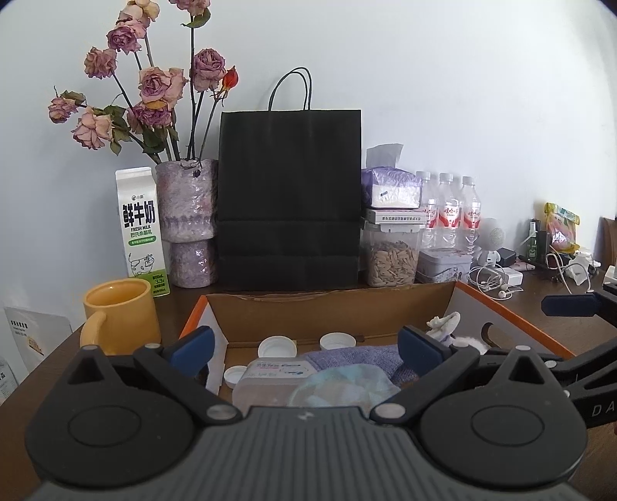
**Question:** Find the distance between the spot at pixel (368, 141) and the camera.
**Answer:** ~0.571 metres

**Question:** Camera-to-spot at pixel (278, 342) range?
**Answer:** ~0.298 metres

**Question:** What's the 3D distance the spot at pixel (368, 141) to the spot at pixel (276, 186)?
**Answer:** ~0.238 metres

